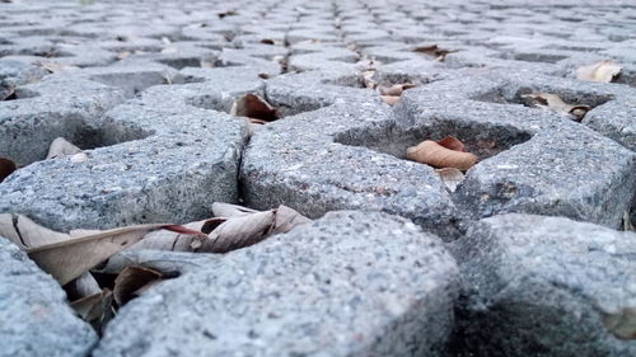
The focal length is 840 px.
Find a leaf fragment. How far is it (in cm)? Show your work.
Location: (87, 250)
Edges: (40, 266), (173, 226)
Apparent size = √((173 − 40)² + (266 − 226)²) = 139 px
Actual size ≈ 6.0 cm
Distance from the camera = focal length × actual size / apparent size = 840 × 6.0 / 139 = 36.3 cm
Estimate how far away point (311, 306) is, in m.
0.31
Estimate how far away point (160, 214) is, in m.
0.40
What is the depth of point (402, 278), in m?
0.32
